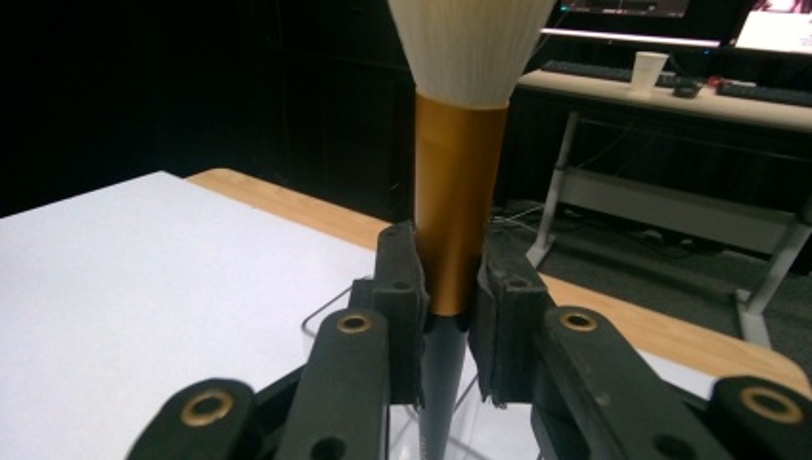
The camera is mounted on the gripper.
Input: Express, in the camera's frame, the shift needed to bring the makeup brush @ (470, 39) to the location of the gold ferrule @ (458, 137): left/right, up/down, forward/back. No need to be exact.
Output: Left: 0 cm, down: 1 cm and forward: 1 cm.
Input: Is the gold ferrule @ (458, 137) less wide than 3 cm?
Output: Yep.
